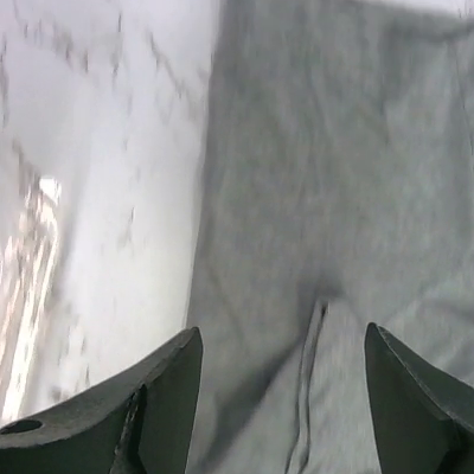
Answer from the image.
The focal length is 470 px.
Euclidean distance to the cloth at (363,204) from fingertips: 15.2 cm
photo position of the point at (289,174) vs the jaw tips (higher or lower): higher
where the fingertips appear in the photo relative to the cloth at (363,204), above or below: below
